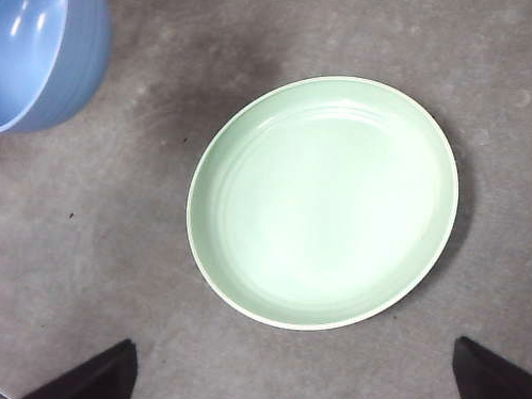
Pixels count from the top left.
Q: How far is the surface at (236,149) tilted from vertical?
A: 49°.
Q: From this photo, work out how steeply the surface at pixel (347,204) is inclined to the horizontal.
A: 1°.
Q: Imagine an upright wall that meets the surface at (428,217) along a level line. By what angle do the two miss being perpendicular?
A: 31°.
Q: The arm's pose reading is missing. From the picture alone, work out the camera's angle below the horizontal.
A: 59°.
